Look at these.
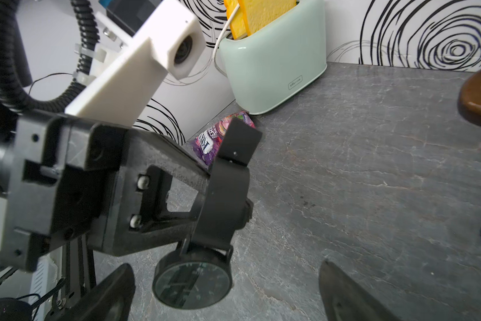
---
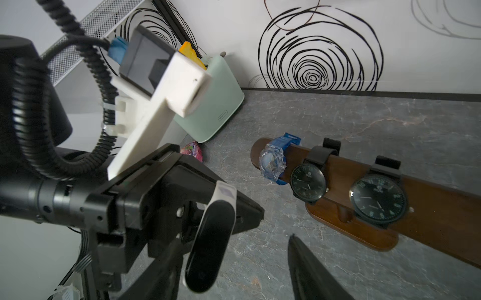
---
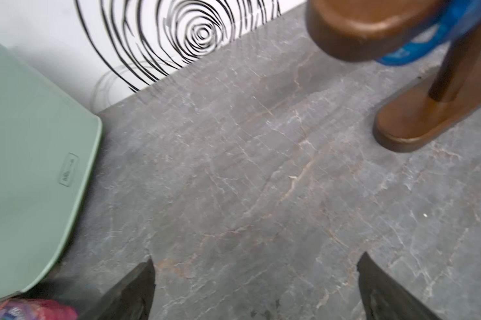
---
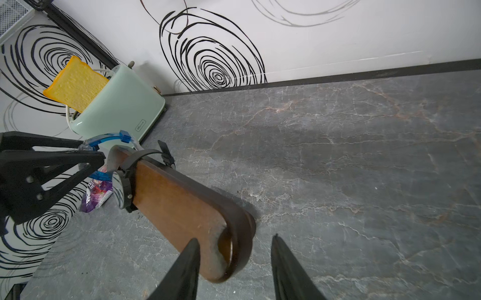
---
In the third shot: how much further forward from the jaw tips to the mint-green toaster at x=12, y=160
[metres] About 0.12 metres.
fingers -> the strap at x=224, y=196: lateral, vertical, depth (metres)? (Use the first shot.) It's 0.00 metres left, 0.03 metres up and 0.02 metres forward.
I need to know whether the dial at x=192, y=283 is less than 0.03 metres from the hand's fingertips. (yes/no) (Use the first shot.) yes
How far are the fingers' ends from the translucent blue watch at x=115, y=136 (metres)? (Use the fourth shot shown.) 0.23 metres in a straight line.
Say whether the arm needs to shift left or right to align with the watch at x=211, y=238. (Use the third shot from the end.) Left, as far as I can tell.
